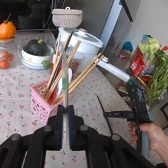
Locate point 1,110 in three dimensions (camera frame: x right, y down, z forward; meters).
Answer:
(-0.230, 0.079, 0.213)

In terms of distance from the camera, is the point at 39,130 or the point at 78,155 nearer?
the point at 39,130

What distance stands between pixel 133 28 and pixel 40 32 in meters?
2.49

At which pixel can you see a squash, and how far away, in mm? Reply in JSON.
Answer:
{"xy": [36, 50], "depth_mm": 375}

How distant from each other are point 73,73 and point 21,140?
38.5cm

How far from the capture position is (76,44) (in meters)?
0.24

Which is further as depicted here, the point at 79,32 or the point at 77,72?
the point at 77,72

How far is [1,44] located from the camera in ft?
0.89

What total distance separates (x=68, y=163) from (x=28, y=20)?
63.4 centimetres

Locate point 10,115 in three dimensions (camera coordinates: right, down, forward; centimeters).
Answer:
(-19.9, 9.2, 22.0)

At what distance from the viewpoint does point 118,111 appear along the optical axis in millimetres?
269

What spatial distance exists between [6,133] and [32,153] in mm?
226

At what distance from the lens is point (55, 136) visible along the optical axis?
0.227 ft

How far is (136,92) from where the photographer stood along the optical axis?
0.26 meters

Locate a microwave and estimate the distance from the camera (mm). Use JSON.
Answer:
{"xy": [19, 9], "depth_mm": 319}

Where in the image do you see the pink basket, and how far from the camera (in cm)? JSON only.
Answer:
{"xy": [39, 109], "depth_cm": 23.5}

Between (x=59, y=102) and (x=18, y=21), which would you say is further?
(x=18, y=21)

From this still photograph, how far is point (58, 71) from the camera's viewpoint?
255 millimetres

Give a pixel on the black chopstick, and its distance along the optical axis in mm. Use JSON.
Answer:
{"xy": [101, 105], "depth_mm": 408}

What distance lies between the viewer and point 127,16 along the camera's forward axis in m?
0.72

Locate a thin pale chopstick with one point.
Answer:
(64, 70)

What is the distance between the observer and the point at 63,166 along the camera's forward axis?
0.616 ft
